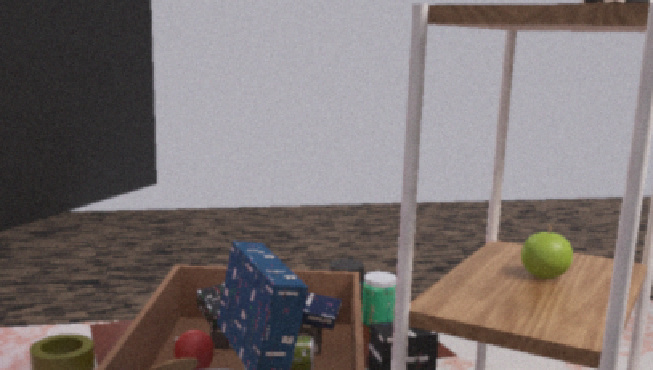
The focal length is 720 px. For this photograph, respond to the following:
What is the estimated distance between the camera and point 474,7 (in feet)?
2.225

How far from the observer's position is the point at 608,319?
2.152 ft

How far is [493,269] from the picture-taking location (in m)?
0.907

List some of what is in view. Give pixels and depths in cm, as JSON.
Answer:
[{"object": "coaster", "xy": [170, 369], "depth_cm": 119.0}, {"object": "box", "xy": [262, 309], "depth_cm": 110.5}]

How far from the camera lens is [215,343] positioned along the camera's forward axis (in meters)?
1.398

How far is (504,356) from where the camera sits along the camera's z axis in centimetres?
142.9

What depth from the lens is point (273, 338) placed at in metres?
1.100

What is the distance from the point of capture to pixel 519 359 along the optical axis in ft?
4.648

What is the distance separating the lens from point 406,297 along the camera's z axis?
75.2 centimetres
